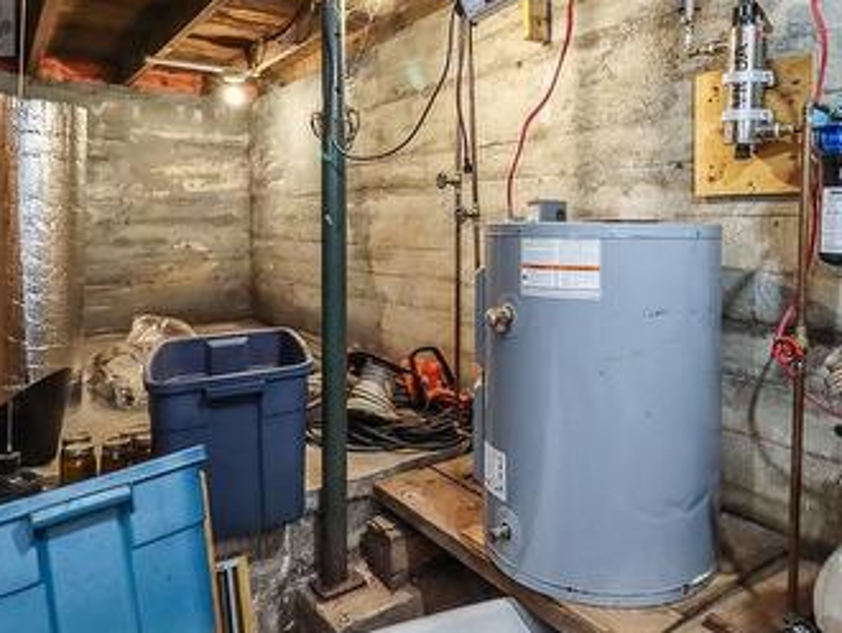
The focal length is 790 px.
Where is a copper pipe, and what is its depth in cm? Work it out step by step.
Position in the image: (802, 379)
Edge pixels: (797, 613), (807, 113)
Size in pixels = sqrt((807 - 797)**2 + (613 - 113)**2) = 500 px
Physical size ~ 88.2 cm
Depth = focal length * physical size / size in pixels = 790 * 88.2 / 500 = 139.4 cm
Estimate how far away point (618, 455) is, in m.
1.40
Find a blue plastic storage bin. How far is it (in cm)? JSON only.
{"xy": [65, 585], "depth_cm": 134.7}
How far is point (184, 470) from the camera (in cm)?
147.1
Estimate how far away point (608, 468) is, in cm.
140.8
